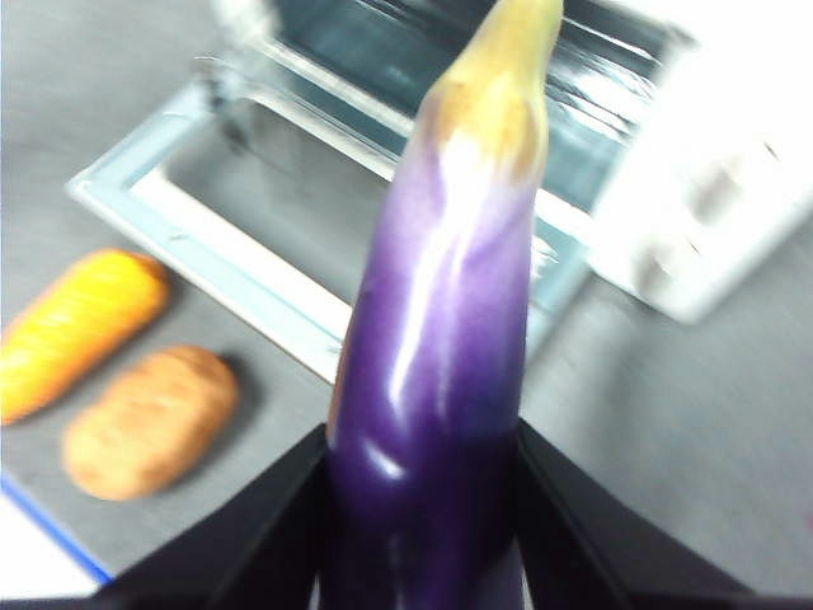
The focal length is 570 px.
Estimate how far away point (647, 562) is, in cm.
7.1
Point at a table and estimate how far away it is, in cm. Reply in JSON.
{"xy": [103, 76], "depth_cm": 46.4}
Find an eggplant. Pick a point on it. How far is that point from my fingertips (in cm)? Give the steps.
Where the fingertips would meet: pixel (421, 440), depth ≈ 12.3 cm
Eggplant: pixel (438, 345), depth ≈ 8.8 cm
Forward = object depth - fingertip depth = 8.8 - 12.3 = -3.5 cm
Right of the fingertips ≈ 0.2 cm
Down from the fingertips ≈ -2.3 cm
Total distance = √(forward² + right² + down²) = √((-3.5)² + 0.2² + (-2.3)²) = 4.2 cm
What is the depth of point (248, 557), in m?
0.073
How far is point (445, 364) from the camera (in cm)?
8.8
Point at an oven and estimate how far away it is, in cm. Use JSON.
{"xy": [686, 191], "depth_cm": 26.4}
